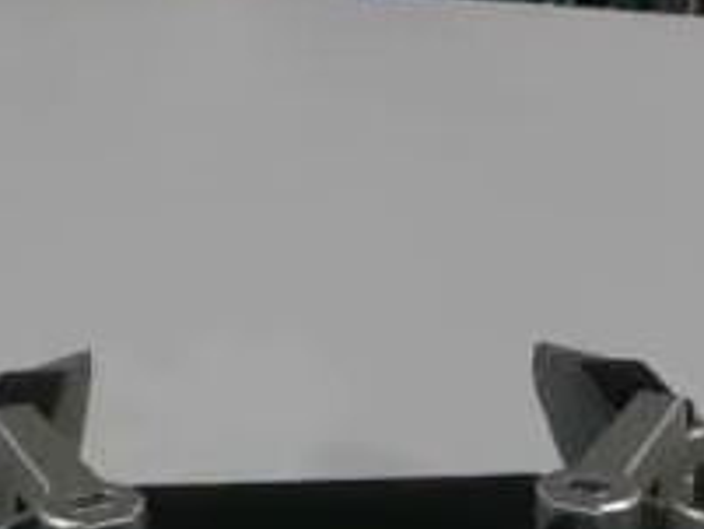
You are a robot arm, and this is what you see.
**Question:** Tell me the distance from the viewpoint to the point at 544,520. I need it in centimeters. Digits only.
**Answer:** 17.0

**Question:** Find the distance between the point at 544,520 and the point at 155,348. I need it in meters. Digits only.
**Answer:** 0.181

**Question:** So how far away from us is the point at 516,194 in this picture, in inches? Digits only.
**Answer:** 16.4

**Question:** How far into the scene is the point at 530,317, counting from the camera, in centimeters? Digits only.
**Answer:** 35.5

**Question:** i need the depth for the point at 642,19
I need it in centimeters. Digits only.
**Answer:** 56.4

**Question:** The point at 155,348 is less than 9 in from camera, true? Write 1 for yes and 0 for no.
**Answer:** 0

